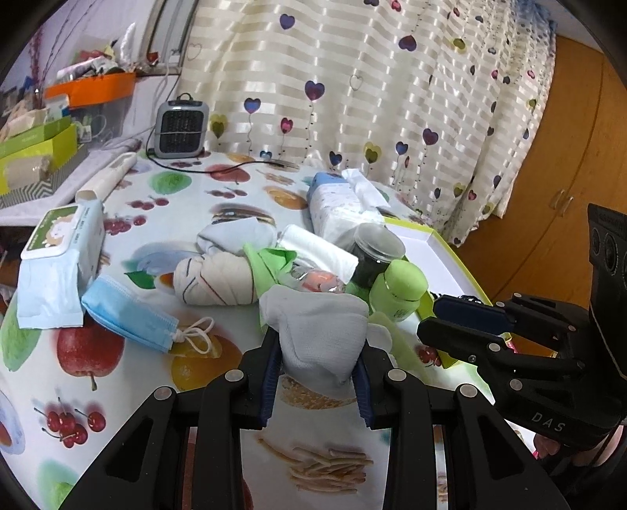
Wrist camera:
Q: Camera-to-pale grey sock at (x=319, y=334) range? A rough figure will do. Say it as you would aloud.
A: nine centimetres
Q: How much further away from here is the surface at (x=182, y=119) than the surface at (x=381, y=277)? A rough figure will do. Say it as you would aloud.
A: twelve centimetres
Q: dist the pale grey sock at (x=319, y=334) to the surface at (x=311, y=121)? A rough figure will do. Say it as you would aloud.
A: seventy-four centimetres
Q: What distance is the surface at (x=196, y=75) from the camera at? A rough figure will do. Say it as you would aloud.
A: forty-one centimetres
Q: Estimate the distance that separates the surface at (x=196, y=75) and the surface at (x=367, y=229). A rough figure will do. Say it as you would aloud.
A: fifty-seven centimetres
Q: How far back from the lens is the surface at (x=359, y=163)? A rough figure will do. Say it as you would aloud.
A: seventy-seven centimetres
